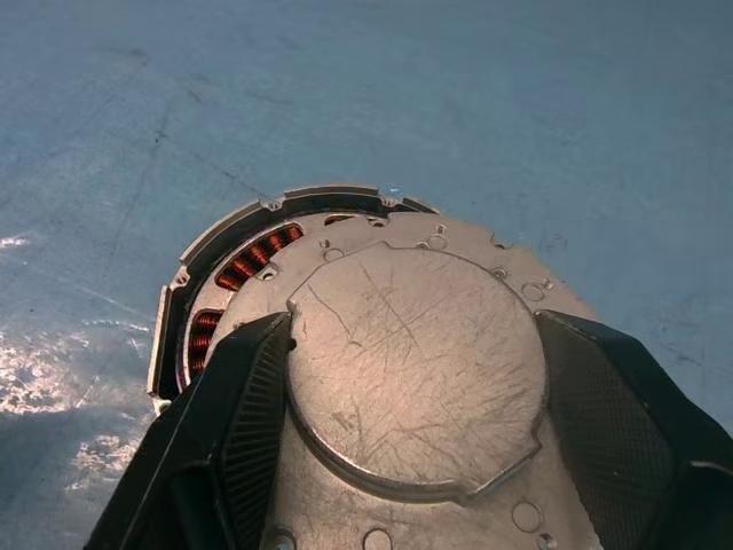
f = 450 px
Between the spot at (654, 54) and the spot at (380, 312), what's the distance, in mm?
Estimated: 279 mm.

Between the spot at (127, 165) and the spot at (179, 53), what's the distance, in mm?
Estimated: 72 mm.

Between the spot at (133, 374) and the spot at (543, 405), what's the distance, in mm?
Estimated: 125 mm.

Check which of the spot at (654, 54) and the spot at (133, 374) is farther from the camera.
It's the spot at (654, 54).

What distance is the spot at (380, 312) from the camera at, in mm?
The depth is 100 mm.

